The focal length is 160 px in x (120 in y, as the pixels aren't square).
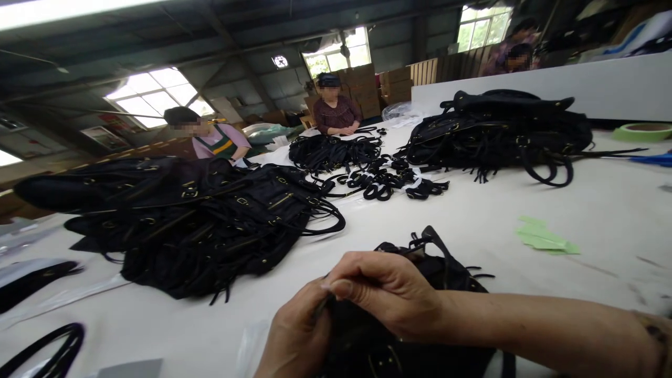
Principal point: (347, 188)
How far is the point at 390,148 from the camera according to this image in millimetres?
1017

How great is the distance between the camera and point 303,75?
5362 mm

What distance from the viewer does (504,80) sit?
85.6 cm

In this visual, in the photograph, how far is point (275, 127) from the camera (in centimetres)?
500.4

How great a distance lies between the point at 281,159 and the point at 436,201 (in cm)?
99.8

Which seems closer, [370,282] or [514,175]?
[370,282]

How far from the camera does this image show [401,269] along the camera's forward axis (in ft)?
0.459

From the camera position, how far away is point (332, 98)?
4.755ft

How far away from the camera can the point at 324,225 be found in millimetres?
558

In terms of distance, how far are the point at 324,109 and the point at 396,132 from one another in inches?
28.68

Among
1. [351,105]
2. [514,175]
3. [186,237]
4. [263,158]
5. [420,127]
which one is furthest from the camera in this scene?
[351,105]

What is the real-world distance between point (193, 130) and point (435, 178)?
5.908 ft

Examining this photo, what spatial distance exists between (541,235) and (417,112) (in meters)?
1.399

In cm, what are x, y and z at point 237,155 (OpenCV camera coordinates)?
(-93.5, -37.1, 139.6)

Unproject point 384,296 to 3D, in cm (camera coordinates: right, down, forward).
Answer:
(3.0, 11.6, 13.4)

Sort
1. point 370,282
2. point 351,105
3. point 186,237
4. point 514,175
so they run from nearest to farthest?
point 370,282 → point 186,237 → point 514,175 → point 351,105

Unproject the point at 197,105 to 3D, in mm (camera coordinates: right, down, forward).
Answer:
(-5424, -3996, 5910)

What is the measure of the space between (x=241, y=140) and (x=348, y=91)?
11.434 ft

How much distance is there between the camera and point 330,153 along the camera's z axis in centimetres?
97.6

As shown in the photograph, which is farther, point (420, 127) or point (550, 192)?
point (420, 127)

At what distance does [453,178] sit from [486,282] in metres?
0.451

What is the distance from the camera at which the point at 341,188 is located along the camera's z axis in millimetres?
734

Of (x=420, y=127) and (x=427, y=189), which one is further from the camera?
(x=420, y=127)
